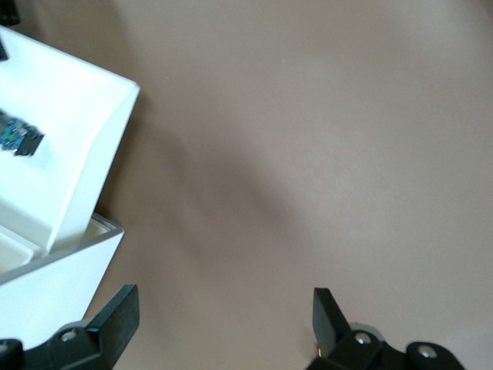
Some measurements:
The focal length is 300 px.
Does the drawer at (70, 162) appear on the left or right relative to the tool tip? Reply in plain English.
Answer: With the gripper as reference, the drawer at (70, 162) sits to the left.
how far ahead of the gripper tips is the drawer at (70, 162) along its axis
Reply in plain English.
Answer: For the fingertips to be even with the drawer at (70, 162), the arm must advance 22.2 centimeters.
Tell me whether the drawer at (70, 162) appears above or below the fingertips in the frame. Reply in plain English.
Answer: In the frame, the drawer at (70, 162) is above the fingertips.
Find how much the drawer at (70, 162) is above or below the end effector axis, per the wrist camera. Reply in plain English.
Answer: Aligning the fingers with the drawer at (70, 162), as seen in the wrist camera, takes a vertical move of 6.5 centimeters up.
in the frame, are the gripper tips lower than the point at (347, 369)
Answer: No.
